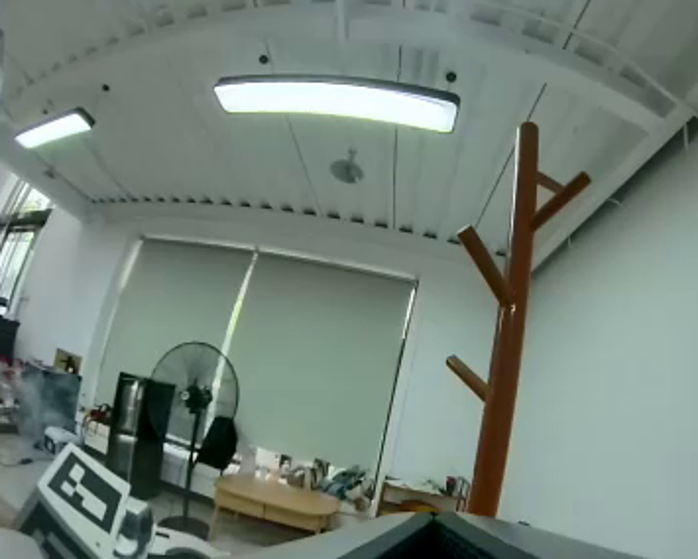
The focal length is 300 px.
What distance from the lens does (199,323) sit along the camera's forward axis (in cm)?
310.1

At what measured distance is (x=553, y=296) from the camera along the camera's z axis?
1977 millimetres

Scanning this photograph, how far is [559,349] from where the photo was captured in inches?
64.60

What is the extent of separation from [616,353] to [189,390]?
272.2 centimetres

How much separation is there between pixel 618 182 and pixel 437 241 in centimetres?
166.3

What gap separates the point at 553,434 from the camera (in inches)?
53.22

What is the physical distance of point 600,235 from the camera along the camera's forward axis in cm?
152.5

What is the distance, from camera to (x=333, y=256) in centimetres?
303.9

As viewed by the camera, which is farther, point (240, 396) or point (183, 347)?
point (240, 396)

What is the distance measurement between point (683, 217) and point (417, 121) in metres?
1.312

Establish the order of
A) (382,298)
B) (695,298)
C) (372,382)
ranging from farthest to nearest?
1. (382,298)
2. (372,382)
3. (695,298)

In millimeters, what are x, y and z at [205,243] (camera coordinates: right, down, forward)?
(-1549, -427, 3358)

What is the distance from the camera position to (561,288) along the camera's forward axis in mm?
1887

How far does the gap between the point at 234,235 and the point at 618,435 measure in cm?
355.7

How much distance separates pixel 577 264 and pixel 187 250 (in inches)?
150.51

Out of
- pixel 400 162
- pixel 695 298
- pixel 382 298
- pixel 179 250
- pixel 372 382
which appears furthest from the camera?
pixel 179 250

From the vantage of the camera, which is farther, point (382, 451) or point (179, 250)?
point (179, 250)

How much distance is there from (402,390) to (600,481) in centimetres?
173.3

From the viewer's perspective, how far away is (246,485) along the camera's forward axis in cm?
199.9

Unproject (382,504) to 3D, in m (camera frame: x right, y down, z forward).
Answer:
(0.163, 1.746, 1.920)

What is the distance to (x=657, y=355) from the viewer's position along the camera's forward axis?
777 millimetres

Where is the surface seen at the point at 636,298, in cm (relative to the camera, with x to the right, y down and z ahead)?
(137.1, 0.4, 102.9)

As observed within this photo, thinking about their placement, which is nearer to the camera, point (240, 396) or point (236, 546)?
point (236, 546)
